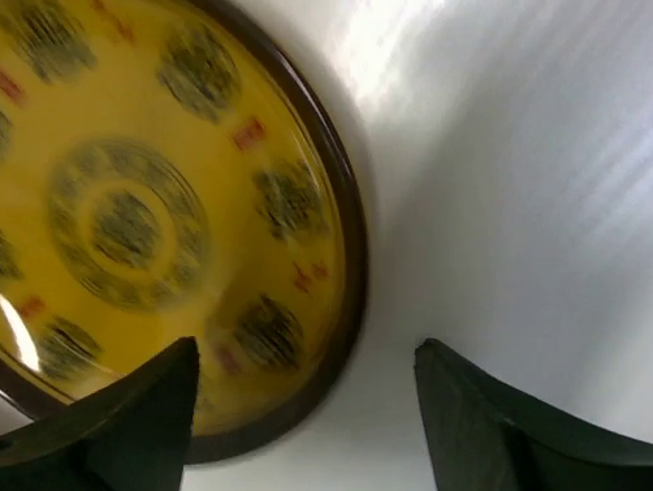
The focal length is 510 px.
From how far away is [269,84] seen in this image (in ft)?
0.408

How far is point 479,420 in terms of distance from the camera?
0.303 ft

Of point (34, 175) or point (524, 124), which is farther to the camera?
point (34, 175)

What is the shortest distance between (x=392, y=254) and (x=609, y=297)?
0.055 meters

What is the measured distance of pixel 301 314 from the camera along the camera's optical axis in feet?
0.478

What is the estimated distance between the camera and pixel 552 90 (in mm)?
117

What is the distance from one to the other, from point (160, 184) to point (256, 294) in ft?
0.136

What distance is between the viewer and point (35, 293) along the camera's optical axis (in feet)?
0.546

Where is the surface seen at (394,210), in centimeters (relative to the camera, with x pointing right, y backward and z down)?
(1.8, -13.4, -0.9)

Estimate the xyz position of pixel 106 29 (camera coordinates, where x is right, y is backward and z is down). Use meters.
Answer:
(-0.055, -0.129, -0.054)

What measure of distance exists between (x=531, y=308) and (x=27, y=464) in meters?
0.117

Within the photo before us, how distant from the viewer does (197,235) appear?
147 mm

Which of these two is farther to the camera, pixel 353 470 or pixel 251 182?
pixel 353 470

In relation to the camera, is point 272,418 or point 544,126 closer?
point 544,126

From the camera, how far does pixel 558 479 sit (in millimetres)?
63

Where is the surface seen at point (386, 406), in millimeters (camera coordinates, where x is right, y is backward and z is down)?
(18, -154, 49)

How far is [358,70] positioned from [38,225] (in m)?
0.109

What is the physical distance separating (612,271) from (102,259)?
0.472 ft

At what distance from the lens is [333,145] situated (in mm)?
126

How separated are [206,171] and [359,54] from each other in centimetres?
5.0

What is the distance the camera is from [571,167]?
12.1 cm
